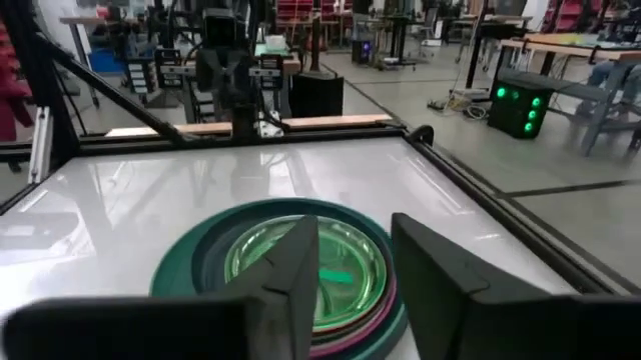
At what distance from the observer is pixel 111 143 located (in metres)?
0.685

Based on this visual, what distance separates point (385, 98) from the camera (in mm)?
3942

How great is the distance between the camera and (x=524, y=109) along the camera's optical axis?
2962 mm

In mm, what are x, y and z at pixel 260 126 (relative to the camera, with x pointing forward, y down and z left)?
(751, -127, 140)

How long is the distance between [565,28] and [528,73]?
2.562 ft

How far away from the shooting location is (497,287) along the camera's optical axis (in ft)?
0.197

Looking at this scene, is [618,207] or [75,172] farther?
[618,207]

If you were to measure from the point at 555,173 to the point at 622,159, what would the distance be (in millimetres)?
787

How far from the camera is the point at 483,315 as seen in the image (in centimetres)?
5.5

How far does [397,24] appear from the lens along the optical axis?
15.003ft

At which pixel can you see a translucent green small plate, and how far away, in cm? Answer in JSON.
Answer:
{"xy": [351, 258], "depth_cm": 34.8}

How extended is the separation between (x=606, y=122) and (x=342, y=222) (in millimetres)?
3815

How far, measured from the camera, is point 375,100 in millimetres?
3824

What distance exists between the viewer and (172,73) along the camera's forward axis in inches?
18.52

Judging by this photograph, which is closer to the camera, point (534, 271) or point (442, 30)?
point (534, 271)

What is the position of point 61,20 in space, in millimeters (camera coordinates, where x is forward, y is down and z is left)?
(2450, -1224, 1974)

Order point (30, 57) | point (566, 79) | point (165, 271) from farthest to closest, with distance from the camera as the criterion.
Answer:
point (566, 79) → point (30, 57) → point (165, 271)

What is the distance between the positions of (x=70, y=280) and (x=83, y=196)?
208 millimetres
